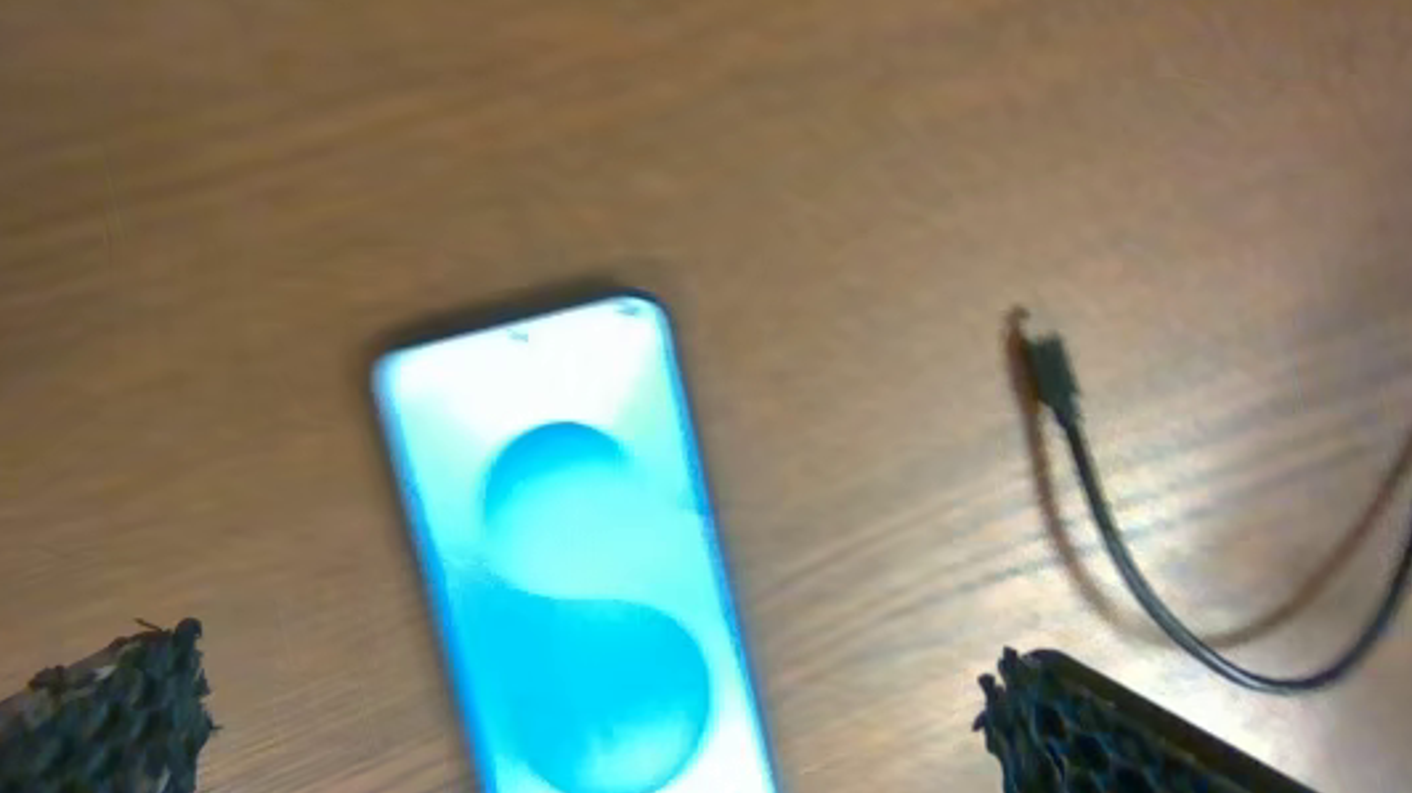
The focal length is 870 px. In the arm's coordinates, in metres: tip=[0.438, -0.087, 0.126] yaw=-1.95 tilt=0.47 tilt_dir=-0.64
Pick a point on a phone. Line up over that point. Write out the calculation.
Phone: at (534, 409)
Spot straight below the gripper: (547, 510)
Gap right in the image: about -0.003 m
Gap up in the image: about 0.026 m
Image right, in the arm's axes = (cos(yaw), sin(yaw)) = (cos(-1.95), sin(-1.95)) = (-0.370, -0.929)
Image up, in the arm's axes = (-sin(yaw), cos(yaw)) = (0.929, -0.370)
Move = gap right * image right + gap up * image up = -0.003 * (-0.370, -0.929) + 0.026 * (0.929, -0.370) = (0.025, -0.007) m
New position = tip + move = (0.438, -0.087) + (0.025, -0.007) = (0.463, -0.094) m
Distance to move = sqrt(0.025^2 + (-0.007)^2) = 0.026 m
Lined up already (within 0.02 m)? 0.026 >= 0.02, so no
